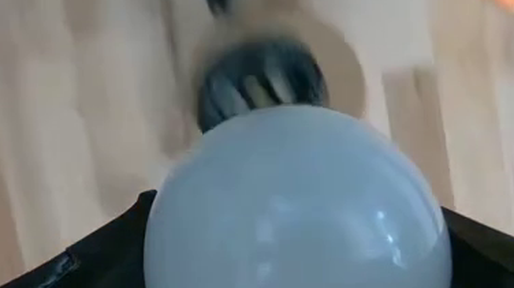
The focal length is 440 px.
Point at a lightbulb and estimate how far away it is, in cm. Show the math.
Position in the image: (297, 246)
Edge pixels: (145, 243), (449, 243)
Size in pixels = 449 - 145 = 304 px
Real size ~ 5.5 cm
Depth = focal length * real size / size in pixels = 440 * 5.5 / 304 = 8.0 cm
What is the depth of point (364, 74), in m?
0.37
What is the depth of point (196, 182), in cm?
8.0
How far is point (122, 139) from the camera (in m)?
0.40
